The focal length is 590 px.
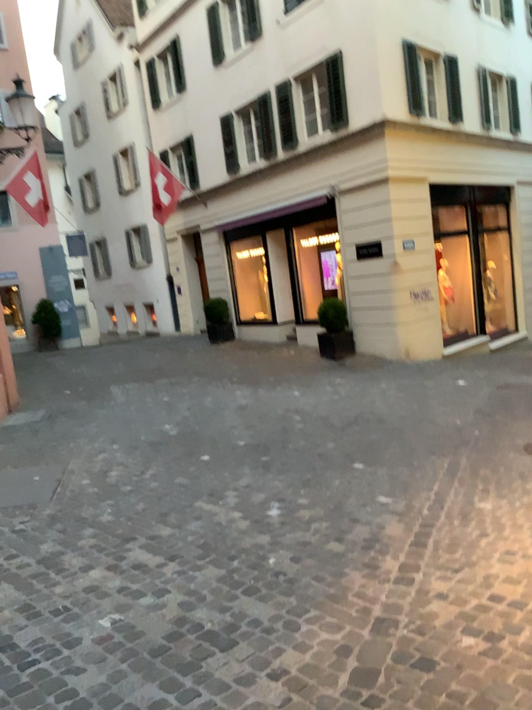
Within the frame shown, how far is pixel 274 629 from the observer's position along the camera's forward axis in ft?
8.59

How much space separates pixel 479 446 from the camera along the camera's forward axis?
4.73 meters

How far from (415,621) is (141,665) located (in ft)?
3.89

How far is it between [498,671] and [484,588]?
672mm

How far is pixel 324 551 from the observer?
3396mm

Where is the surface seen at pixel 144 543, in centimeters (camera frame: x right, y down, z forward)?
(-75, 122, 368)

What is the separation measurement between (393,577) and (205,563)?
41.1 inches

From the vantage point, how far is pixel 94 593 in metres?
3.07

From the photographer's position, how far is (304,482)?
4496 mm

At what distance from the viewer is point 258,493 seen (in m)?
4.38

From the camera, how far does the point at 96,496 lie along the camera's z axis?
459cm

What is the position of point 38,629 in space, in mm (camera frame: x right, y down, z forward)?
(-1043, 1302, 2730)

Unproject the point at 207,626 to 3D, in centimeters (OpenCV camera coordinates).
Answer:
(-26, 126, 267)

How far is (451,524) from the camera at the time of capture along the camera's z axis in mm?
3590

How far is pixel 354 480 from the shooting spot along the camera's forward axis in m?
4.45
